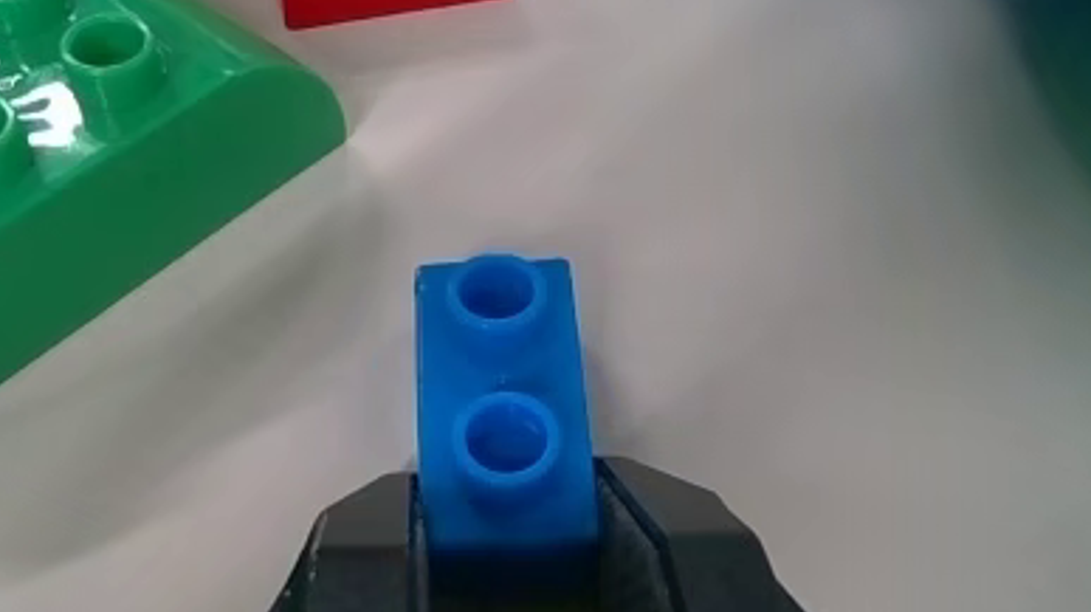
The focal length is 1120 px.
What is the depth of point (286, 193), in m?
0.131
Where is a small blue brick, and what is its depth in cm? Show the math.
Position in the image: (503, 387)
Edges: (419, 422), (585, 407)
Size in pixels = √((585 - 419)² + (422 - 407)²) = 167 px
True size ≈ 1.4 cm
Distance from the camera = focal length · true size / size in pixels = 1120 · 1.4 / 167 = 9.4 cm
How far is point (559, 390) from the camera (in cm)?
9.5
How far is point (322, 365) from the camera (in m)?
0.118
